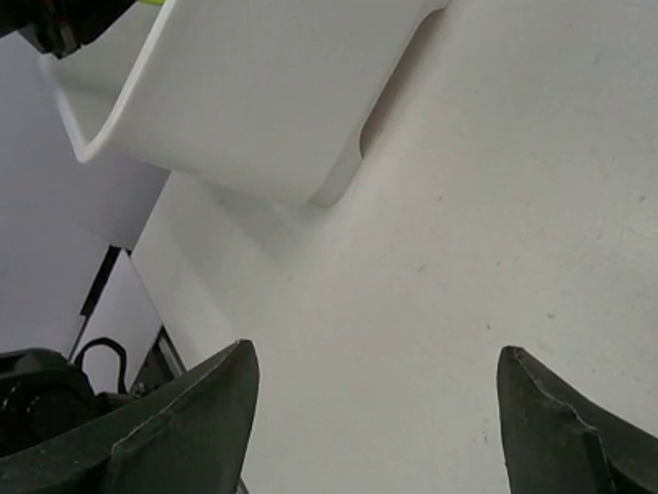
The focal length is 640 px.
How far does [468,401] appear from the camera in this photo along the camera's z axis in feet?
1.062

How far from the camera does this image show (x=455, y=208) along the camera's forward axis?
0.377 m

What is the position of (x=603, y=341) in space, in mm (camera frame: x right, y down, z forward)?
(123, 42, 274)

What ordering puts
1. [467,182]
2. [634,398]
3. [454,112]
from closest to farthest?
[634,398] < [467,182] < [454,112]

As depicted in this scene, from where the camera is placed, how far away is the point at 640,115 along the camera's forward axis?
11.61 inches

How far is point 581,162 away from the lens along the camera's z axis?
31.4 centimetres

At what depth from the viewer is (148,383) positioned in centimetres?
63.9

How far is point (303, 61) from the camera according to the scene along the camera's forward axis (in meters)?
0.400

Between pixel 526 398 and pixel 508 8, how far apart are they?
342mm

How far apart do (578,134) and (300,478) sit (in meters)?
0.271

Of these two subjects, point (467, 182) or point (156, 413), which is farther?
point (467, 182)

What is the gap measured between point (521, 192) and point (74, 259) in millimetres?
622

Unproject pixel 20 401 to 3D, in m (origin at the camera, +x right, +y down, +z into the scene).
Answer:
(-0.219, 0.111, 0.476)

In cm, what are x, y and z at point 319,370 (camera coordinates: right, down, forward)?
(-0.6, 8.3, 43.1)

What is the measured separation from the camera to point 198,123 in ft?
1.274

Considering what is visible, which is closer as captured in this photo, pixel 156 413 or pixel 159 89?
pixel 156 413

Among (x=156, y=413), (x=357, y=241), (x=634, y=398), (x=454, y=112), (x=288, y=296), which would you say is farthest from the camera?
(x=288, y=296)

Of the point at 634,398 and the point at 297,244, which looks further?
the point at 297,244

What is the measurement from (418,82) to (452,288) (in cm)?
16.3

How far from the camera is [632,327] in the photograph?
0.264m

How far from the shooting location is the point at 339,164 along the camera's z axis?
458 millimetres

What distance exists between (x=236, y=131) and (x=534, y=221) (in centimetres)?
18.8

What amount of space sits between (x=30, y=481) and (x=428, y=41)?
1.398 ft
